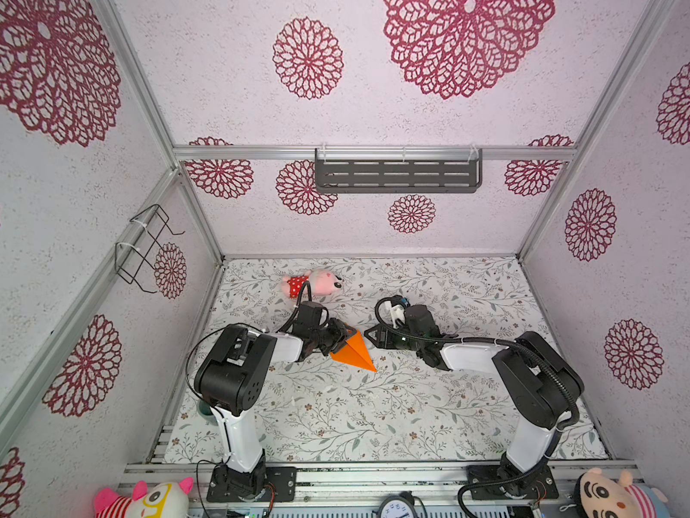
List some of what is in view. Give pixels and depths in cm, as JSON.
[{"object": "pink white plush toy", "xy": [164, 499], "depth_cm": 67.1}]
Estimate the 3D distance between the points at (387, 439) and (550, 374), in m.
0.49
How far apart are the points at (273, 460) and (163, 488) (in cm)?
23.5
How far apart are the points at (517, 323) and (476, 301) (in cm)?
14.3
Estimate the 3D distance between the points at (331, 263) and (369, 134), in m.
0.48
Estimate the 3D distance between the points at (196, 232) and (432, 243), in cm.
87.3
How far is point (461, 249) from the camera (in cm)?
127.3
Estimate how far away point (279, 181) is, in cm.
104.5
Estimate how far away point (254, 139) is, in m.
0.94
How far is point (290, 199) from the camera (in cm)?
109.5
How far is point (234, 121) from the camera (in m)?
0.89
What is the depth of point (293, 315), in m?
0.82
